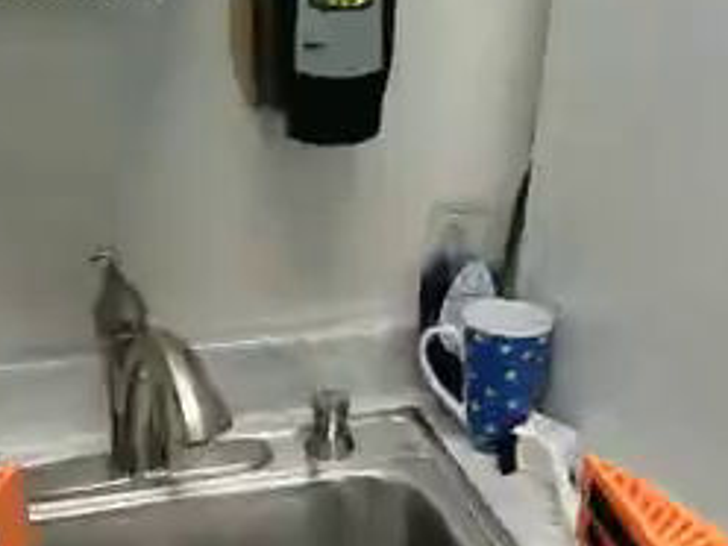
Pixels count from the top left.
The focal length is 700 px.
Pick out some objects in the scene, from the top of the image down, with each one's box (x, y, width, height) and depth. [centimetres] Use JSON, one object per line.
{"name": "metal faucet", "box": [94, 247, 138, 229], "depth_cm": 47.1}
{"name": "blue mug", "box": [420, 299, 135, 150], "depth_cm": 66.8}

